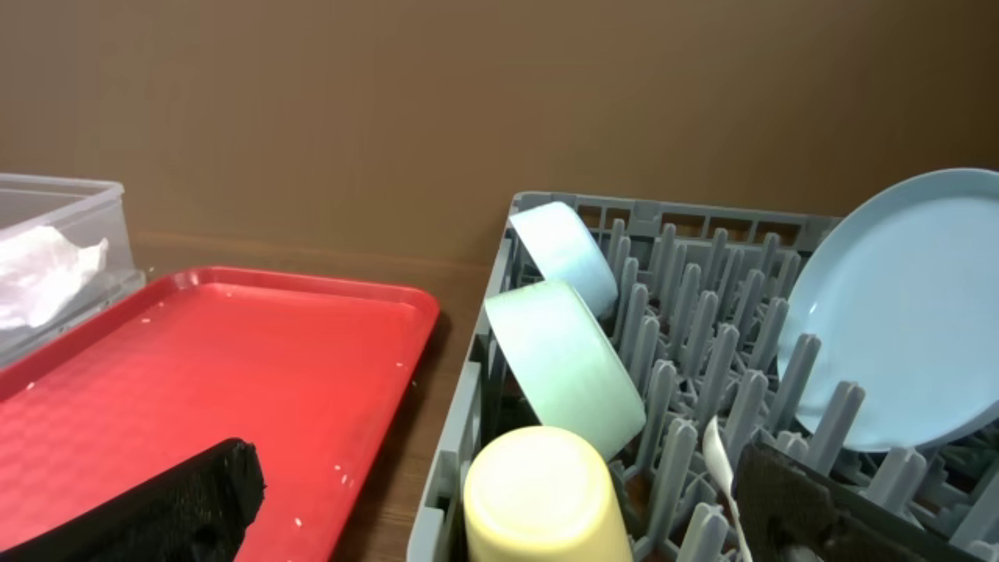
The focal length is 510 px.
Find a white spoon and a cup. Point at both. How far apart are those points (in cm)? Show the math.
White spoon: at (720, 469), depth ≈ 29.0 cm
Cup: at (542, 512), depth ≈ 18.1 cm
Offset in the image plane ≈ 11.5 cm
Depth offset = 29.0 - 18.1 = 10.9 cm
Total distance = √(offset in the image plane² + depth offset²) = √(11.5² + 10.9²) = 15.8 cm
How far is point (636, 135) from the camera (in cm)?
55.0
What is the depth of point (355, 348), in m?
0.45
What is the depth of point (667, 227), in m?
0.52
